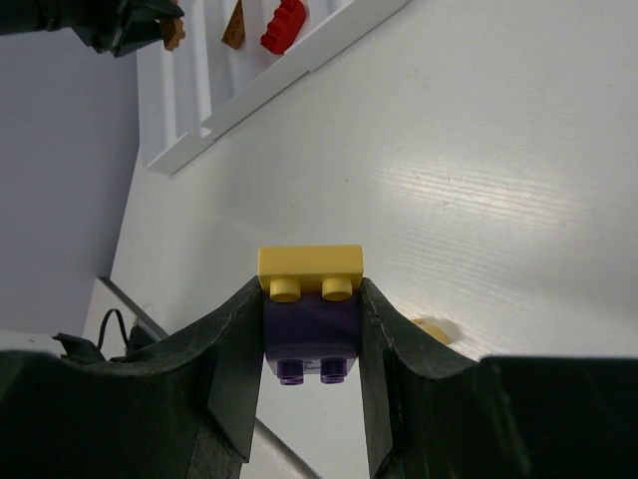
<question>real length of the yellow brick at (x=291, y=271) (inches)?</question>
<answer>About 1.2 in, I think.</answer>
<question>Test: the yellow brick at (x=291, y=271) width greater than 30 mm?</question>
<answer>No</answer>
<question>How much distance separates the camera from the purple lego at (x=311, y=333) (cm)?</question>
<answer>It's 12.6 cm away.</answer>
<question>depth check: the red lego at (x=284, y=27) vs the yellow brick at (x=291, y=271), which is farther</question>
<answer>The red lego is further away.</answer>
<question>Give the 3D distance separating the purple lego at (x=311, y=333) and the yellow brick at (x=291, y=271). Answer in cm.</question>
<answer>That's roughly 2.2 cm.</answer>
